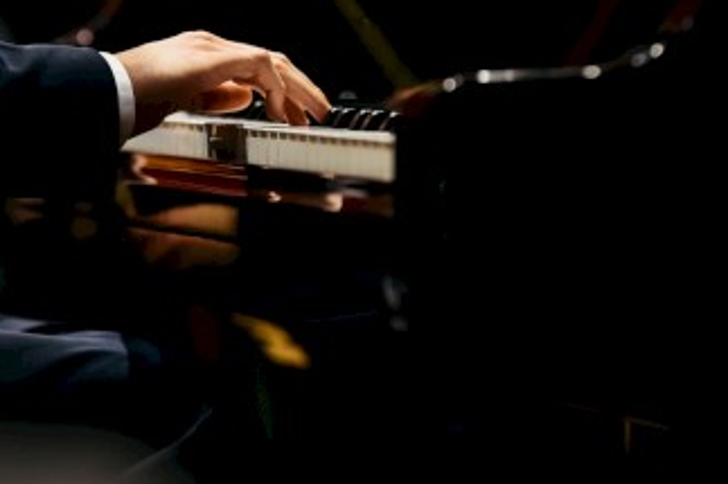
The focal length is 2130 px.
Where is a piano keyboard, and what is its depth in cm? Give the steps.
Location: (273, 145)
Endpoints: (131, 138), (395, 156)
Apparent span = √((395 − 131)² + (156 − 138)²) = 265 px
Physical span ≈ 26.0 cm
Distance from the camera = focal length × physical span / apparent span = 2130 × 26.0 / 265 = 209.0 cm
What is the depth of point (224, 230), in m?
2.210
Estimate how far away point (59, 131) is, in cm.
186.4
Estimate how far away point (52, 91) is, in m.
1.862
